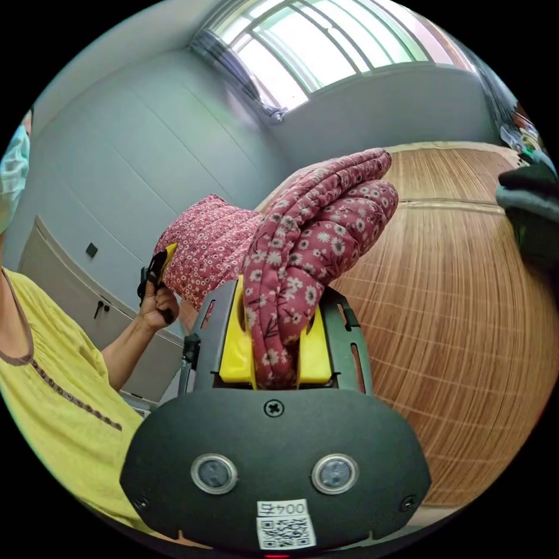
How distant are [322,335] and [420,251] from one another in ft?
1.481

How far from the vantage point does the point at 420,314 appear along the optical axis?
271 millimetres

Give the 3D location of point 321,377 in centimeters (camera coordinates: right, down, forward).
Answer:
(1.7, 3.9, 5.9)

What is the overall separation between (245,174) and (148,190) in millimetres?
1018

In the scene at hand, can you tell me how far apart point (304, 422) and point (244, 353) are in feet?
0.126

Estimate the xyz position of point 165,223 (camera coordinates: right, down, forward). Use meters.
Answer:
(-0.981, -0.488, 1.194)

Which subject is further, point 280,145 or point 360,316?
point 280,145

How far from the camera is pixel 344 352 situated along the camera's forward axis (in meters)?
0.067

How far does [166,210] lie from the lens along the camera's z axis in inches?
46.40

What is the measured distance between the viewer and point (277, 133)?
1664 millimetres

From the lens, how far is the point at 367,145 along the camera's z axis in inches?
49.89

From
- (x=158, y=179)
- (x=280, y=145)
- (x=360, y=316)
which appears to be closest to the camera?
(x=360, y=316)

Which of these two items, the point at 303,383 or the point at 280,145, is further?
the point at 280,145

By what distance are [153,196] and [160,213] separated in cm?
16.1

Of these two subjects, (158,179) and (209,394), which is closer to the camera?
(209,394)

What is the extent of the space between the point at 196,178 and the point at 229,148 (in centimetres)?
51.1

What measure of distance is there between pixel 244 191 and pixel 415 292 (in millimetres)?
1804

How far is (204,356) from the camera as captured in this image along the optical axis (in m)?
0.065

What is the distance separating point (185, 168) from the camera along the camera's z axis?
1181 mm

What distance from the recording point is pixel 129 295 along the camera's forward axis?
1.093 metres

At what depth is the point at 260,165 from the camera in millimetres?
1697

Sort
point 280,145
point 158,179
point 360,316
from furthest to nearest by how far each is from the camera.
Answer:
point 280,145, point 158,179, point 360,316

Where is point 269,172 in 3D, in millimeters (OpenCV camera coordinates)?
(-122, -1301, 1806)
